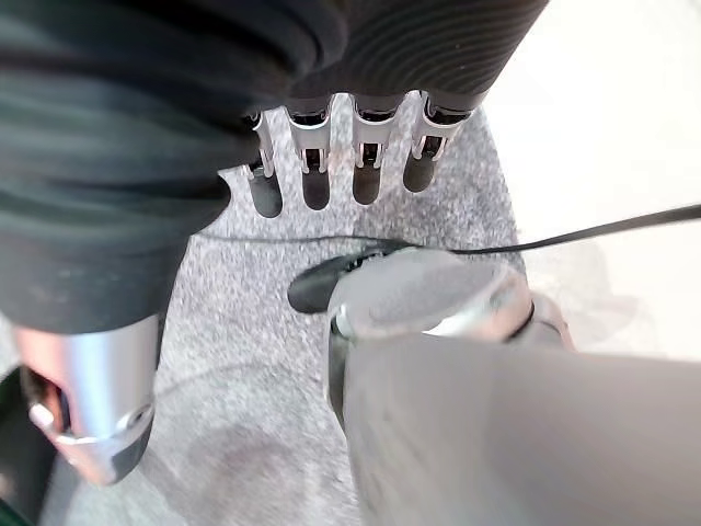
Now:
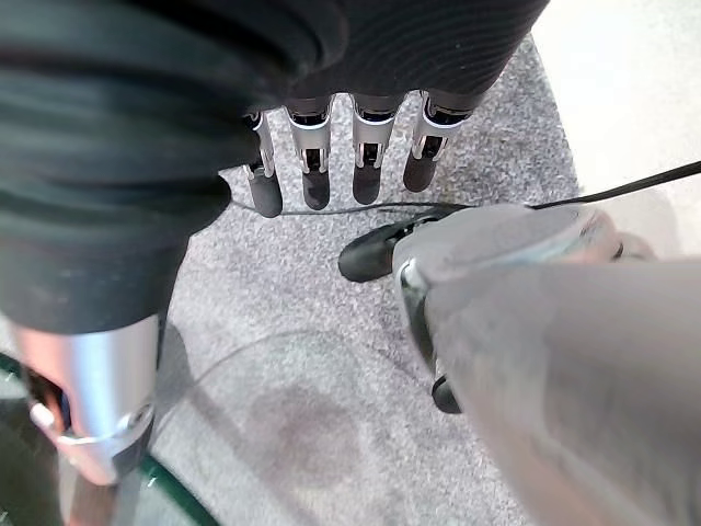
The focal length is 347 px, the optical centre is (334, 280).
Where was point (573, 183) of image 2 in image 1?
[512, 225]
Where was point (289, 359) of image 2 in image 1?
[232, 396]
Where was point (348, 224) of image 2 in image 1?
[300, 253]
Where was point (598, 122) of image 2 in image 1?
[534, 169]
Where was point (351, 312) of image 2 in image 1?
[299, 345]
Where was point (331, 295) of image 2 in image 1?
[279, 326]
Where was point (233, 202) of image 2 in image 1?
hidden
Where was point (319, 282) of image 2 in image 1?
[267, 312]
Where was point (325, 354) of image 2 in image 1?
[271, 390]
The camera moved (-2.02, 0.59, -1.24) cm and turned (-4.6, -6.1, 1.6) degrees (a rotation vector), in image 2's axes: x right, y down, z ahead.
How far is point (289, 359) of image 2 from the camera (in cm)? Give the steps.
Match in image 1: (232, 396)
Lens distortion: small
Corrected for the turn = (232, 396) rotated by (4.6, 6.1, -1.6) degrees = (276, 366)
Disparity in x = 276 - 289 = -13 px
Pixels from centre = 276 - 334 = -58 px
Depth = (focal length * move right - pixels from centre * move ahead) / disparity = (347 * (-2.02) - (-58) * (-1.24)) / (-13) = (-700.94 - 71.92) / (-13) = -772.86 / (-13) = 59.5 cm
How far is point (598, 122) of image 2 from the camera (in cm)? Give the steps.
Match in image 1: (534, 169)
Lens distortion: small
Corrected for the turn = (534, 169) rotated by (4.6, 6.1, -1.6) degrees = (590, 121)
Disparity in x = 590 - 598 = -8 px, too small to triangulate
Depth: about 47.5 cm
